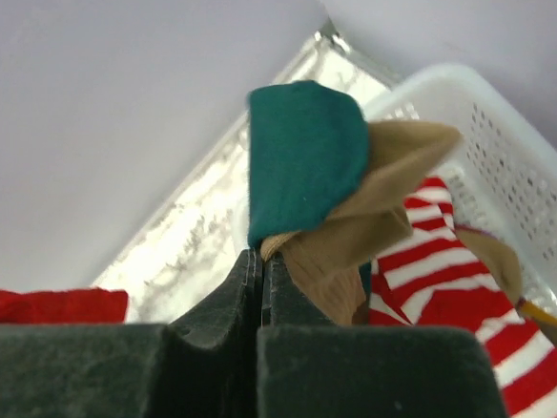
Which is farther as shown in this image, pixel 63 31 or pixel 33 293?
pixel 63 31

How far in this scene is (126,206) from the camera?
2.045 ft

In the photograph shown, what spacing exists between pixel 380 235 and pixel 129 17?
434mm

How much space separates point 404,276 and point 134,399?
312 mm

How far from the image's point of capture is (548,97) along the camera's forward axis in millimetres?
288

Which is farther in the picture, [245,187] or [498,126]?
[245,187]

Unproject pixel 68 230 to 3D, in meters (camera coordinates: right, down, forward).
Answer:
(-0.335, 0.034, 0.591)

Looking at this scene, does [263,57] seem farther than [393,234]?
Yes

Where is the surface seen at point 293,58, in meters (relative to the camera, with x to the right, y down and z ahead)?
(0.024, -0.240, 0.597)

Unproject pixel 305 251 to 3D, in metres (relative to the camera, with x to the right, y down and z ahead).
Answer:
(0.011, 0.017, 0.150)

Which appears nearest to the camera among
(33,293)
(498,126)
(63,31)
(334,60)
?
(498,126)

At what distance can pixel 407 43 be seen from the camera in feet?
1.354

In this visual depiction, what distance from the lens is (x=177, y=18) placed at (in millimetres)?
480

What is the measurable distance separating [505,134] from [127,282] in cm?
58.0

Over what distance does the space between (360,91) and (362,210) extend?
390 mm

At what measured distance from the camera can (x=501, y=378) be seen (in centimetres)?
26.7

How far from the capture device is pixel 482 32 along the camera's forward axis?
0.962 ft

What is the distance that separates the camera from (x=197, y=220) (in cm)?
58.4

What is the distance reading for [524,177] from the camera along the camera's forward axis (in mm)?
286

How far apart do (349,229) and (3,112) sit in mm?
474

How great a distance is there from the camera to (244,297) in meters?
0.095

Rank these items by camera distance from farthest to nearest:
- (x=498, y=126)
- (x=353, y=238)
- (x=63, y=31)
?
1. (x=63, y=31)
2. (x=498, y=126)
3. (x=353, y=238)

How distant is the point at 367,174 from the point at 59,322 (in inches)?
14.72
